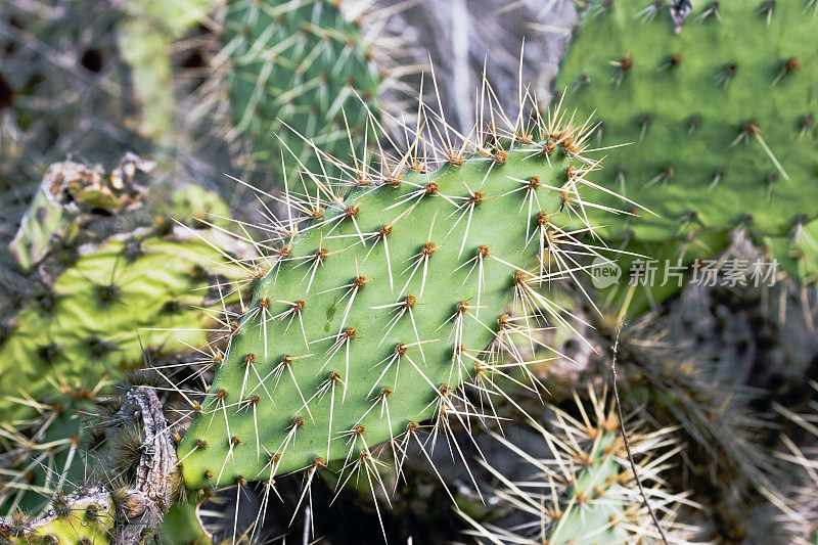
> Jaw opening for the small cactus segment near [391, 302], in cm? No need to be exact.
11 centimeters.
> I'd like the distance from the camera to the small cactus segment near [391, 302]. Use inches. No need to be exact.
17 inches.
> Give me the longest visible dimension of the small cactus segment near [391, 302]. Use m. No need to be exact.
0.20 meters.
